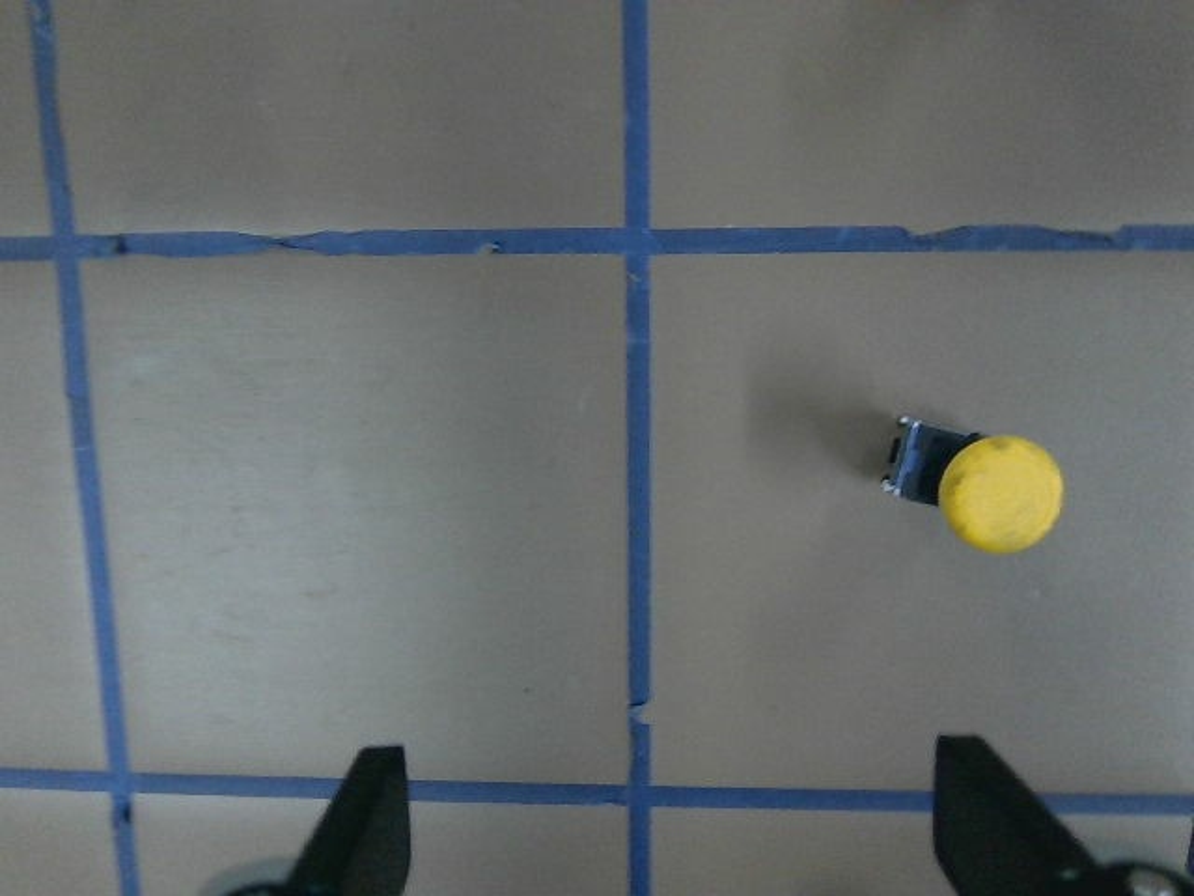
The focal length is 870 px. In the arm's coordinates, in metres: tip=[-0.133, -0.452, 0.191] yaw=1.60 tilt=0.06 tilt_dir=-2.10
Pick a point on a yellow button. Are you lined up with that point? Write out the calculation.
Yellow button: pixel (1000, 490)
Spot straight below the gripper: (657, 546)
Offset right in the image ≈ 0.111 m
Offset up in the image ≈ 0.032 m
Image right, in the arm's axes = (cos(yaw), sin(yaw)) = (cos(1.60), sin(1.60)) = (-0.029, 1.000)
Image up, in the arm's axes = (-sin(yaw), cos(yaw)) = (-1.000, -0.029)
Move = offset right × image right + offset up × image up = 0.111 × (-0.029, 1.000) + 0.032 × (-1.000, -0.029) = (-0.035, 0.110) m
New position = tip + move = (-0.133, -0.452) + (-0.035, 0.110) = (-0.168, -0.342) m
Length of the move = √((-0.035)² + 0.110²) = 0.115 m
Lined up (within 0.02 m)? 0.115 ≥ 0.02, so no
